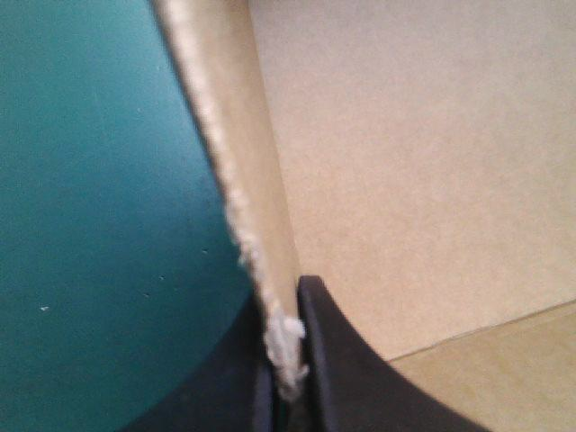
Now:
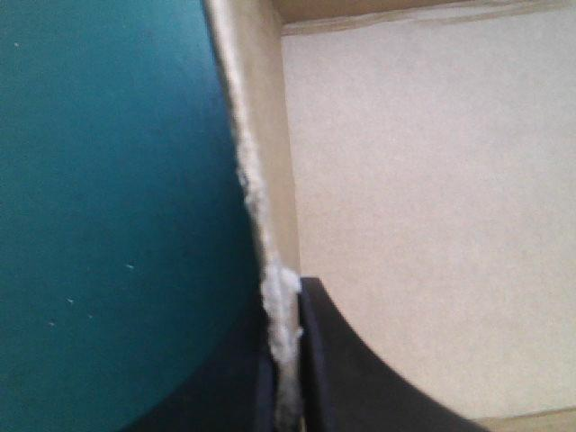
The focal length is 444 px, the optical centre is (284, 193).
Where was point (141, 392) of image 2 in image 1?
[211, 342]
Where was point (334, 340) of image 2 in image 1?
on the gripper
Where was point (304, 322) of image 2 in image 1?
on the gripper
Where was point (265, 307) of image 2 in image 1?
on the gripper
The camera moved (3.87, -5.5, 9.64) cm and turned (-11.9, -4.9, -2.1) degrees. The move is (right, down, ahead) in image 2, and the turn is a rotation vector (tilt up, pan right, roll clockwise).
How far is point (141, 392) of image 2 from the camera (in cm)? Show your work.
Match in image 1: (211, 342)
Lens distortion: small
Without the rotation = (211, 342) rotated by (11.9, 4.9, 2.1) degrees = (249, 242)
Parallax in y = 242 - 392 = -150 px
Pixels from centre = 242 - 193 = 49 px
Depth = (focal length * move down - pixels from centre * move ahead) / parallax = (444 * (-5.5) - 49 * 9.64) / (-150) = (-2442 - 472.36) / (-150) = -2914.36 / (-150) = 19.4 cm
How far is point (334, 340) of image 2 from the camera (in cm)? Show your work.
Match in image 1: it moves with the camera, so can't triangulate
Depth by eye: about 8.4 cm
